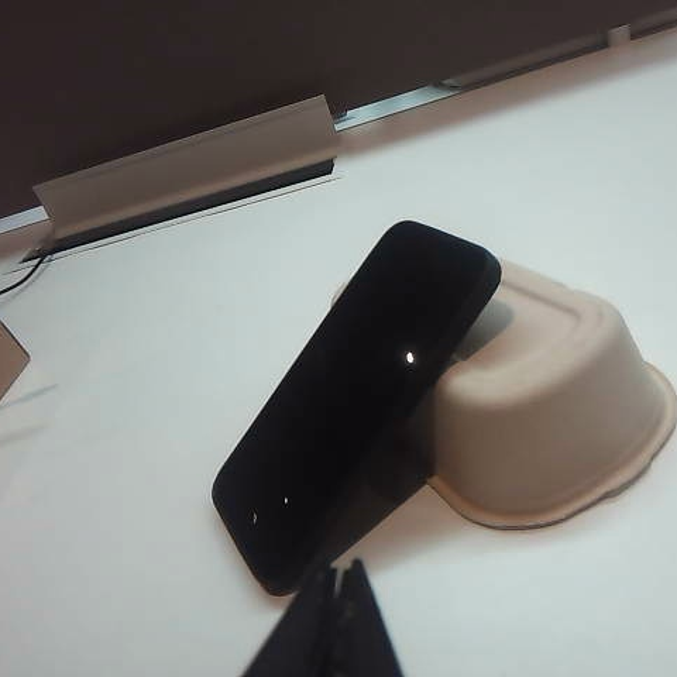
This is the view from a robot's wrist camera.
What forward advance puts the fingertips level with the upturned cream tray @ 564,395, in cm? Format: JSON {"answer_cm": 13.0}
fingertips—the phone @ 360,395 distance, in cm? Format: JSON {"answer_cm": 16.4}
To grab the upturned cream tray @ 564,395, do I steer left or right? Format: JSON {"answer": "right"}
